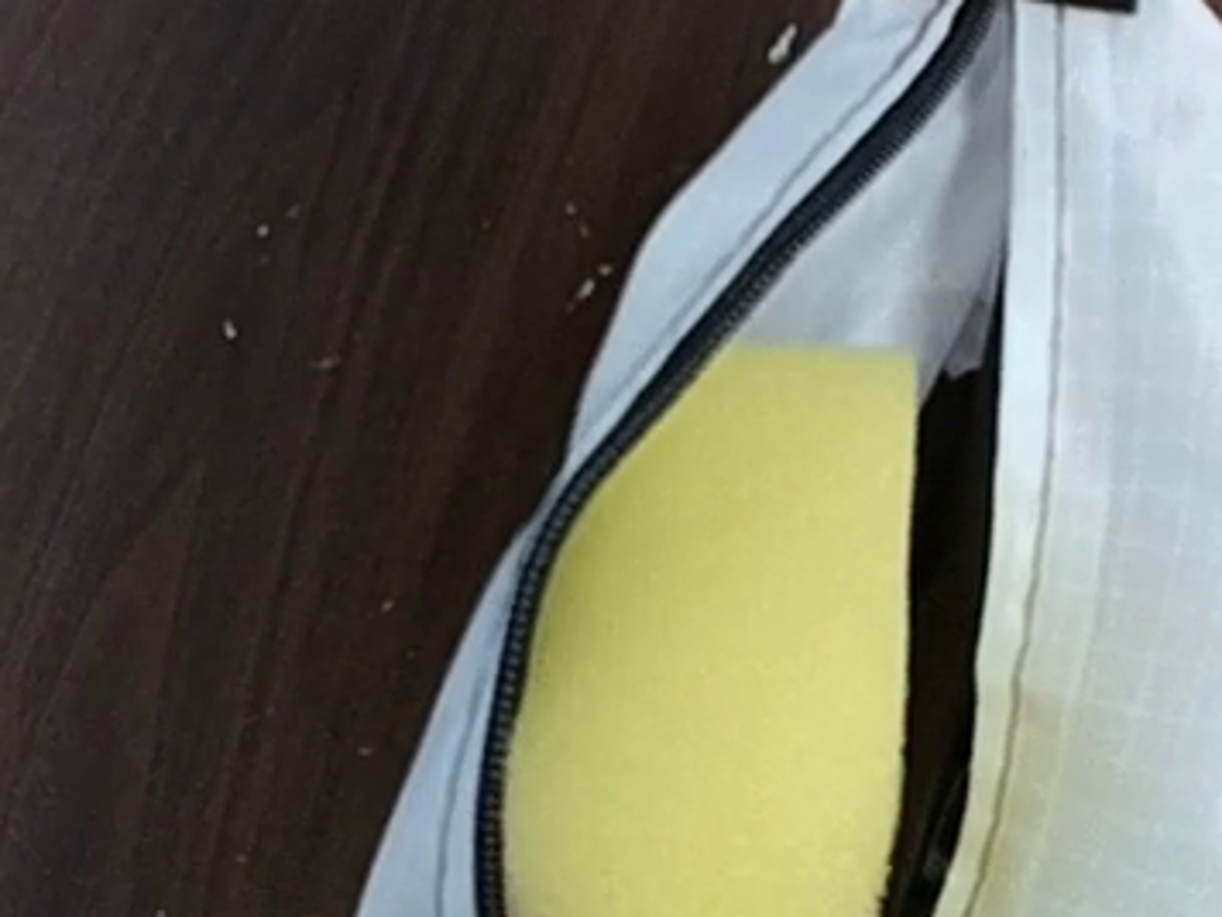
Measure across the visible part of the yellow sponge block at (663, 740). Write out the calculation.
True size ~ 2.9 cm
Edge pixels: (515, 734), (899, 750)
Size in the image = sqrt((899 - 515)**2 + (750 - 734)**2) = 384 px
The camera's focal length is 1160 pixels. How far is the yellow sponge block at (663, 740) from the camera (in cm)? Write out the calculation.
Distance = focal length * true size / size in the image = 1160 * 2.9 / 384 = 8.8 cm
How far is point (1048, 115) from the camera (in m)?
0.111
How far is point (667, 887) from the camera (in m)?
0.073
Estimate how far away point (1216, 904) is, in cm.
9.0
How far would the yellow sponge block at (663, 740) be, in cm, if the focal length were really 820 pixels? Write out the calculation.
Distance = focal length * true size / size in the image = 820 * 2.9 / 384 = 6.2 cm
